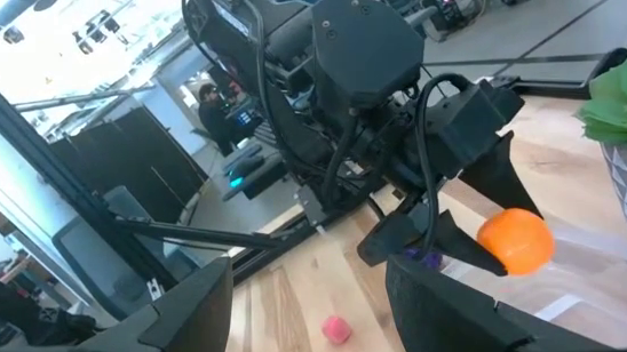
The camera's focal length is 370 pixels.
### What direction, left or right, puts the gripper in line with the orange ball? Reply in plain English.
Going by the photo, right.

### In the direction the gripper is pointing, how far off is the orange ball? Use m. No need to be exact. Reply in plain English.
The orange ball is 0.16m ahead.

